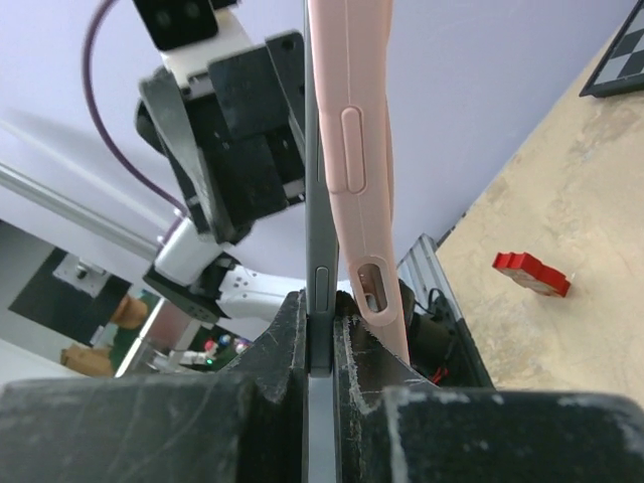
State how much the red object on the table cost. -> Can't tell from the photo.
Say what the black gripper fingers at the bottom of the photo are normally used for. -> Grasping and holding objects
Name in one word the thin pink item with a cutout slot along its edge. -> Case
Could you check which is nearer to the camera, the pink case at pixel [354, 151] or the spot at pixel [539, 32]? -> That's the pink case at pixel [354, 151].
